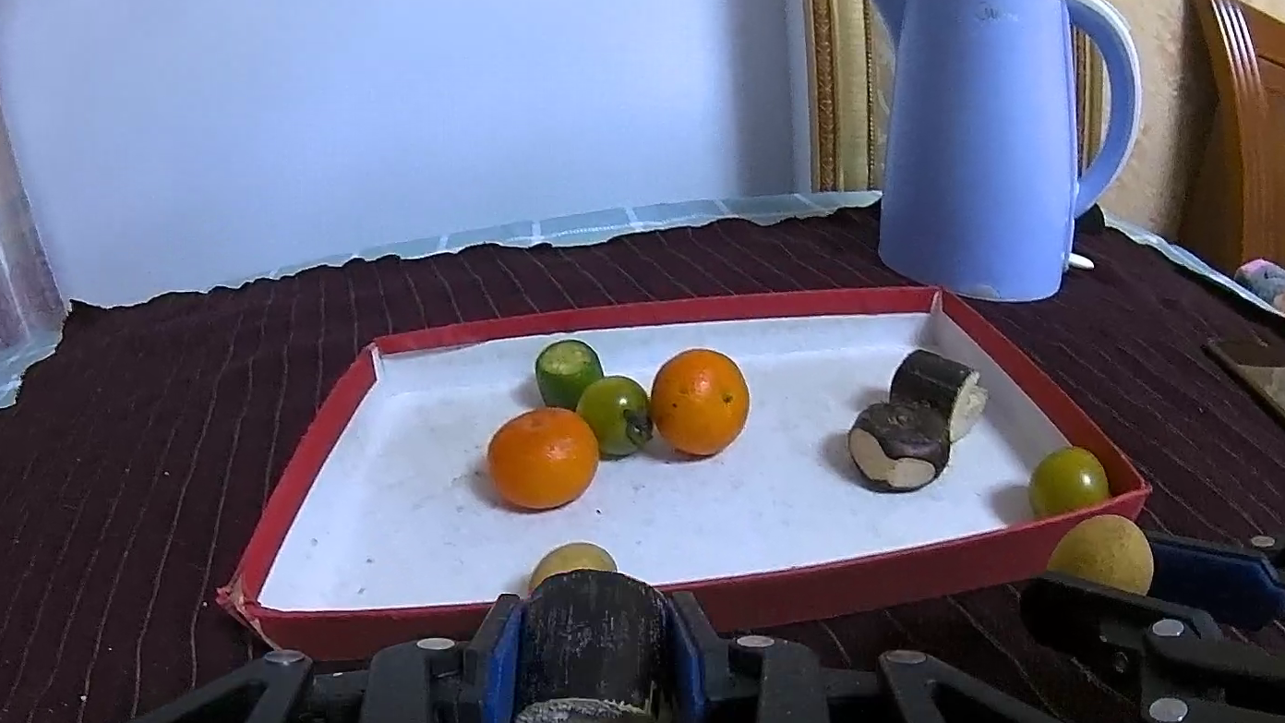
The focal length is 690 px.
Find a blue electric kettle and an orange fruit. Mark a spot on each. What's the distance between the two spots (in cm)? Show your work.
Blue electric kettle: at (982, 186), depth ≈ 38.6 cm
Orange fruit: at (542, 453), depth ≈ 26.3 cm
Offset across the image ≈ 33.0 cm
Depth offset = 38.6 - 26.3 = 12.3 cm
Total distance = √(offset across the image² + depth offset²) = √(33.0² + 12.3²) = 35.2 cm
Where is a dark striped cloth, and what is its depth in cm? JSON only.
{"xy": [49, 608], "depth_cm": 24.3}
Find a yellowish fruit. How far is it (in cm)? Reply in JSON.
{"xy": [1106, 549], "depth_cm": 13.1}
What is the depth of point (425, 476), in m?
0.302
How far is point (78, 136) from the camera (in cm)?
78.1
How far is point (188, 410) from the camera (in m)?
0.391
